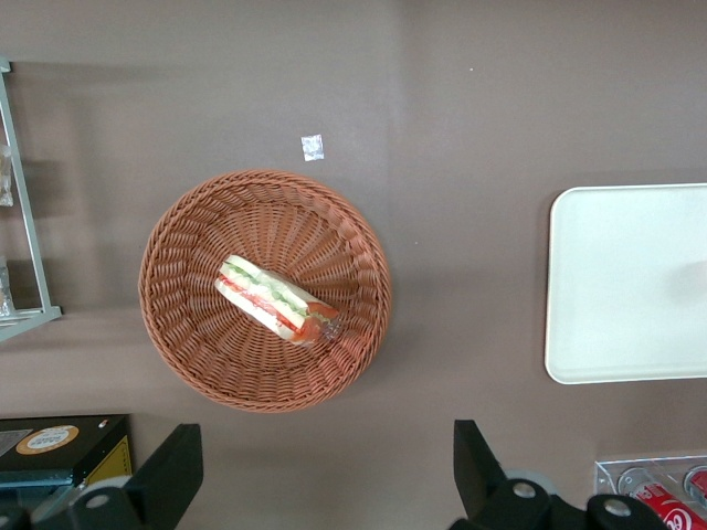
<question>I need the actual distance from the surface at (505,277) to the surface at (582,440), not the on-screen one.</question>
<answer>26.7 cm</answer>
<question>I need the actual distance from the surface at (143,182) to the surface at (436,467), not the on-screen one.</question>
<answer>55.0 cm</answer>
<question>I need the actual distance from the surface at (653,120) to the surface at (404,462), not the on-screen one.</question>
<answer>55.5 cm</answer>
